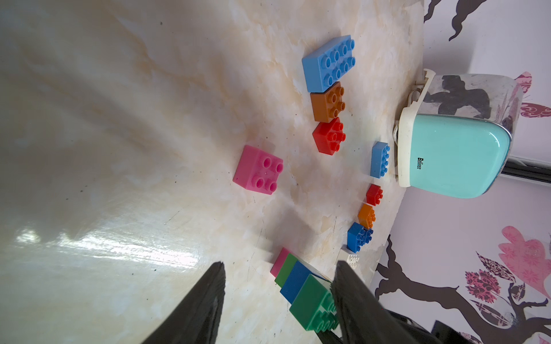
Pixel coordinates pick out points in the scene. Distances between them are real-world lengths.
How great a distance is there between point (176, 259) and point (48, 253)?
2.55 inches

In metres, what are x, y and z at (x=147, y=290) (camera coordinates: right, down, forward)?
(-0.088, 0.079, 0.130)

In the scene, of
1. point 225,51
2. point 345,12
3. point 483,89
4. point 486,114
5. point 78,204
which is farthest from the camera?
point 483,89

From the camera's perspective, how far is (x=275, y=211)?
20.7 centimetres

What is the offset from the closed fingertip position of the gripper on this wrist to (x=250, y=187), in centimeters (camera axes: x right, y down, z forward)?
(-2.1, -3.4, 5.3)

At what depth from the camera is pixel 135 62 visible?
9.9 centimetres

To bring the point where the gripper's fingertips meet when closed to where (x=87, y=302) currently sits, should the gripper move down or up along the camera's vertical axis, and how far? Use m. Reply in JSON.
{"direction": "down", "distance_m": 0.021}

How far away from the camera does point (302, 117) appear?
203mm

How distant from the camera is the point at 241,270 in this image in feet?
0.63

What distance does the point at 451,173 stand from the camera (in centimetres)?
45.3

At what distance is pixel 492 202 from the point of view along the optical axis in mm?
659

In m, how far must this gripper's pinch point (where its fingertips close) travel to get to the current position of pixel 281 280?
0.12

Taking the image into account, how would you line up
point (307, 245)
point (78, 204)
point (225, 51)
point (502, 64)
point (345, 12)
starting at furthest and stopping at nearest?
point (502, 64)
point (307, 245)
point (345, 12)
point (225, 51)
point (78, 204)

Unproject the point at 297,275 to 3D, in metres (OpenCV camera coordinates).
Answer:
(0.019, 0.096, 0.179)

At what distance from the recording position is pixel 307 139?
21.8cm

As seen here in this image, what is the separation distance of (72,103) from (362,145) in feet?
1.15

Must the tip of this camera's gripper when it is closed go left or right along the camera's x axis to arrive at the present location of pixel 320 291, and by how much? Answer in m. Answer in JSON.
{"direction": "right", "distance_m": 0.033}

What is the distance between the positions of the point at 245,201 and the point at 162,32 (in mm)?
125

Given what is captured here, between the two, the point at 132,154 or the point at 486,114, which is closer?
the point at 132,154

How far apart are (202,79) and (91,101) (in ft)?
0.18

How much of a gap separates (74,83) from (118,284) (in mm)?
107

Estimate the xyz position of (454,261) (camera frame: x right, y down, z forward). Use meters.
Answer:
(0.599, 0.304, 0.649)

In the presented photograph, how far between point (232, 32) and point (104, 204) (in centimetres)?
12.4

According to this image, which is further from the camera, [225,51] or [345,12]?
[345,12]

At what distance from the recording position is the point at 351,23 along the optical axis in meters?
0.23

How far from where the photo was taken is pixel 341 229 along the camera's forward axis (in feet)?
1.18

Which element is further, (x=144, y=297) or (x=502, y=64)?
(x=502, y=64)
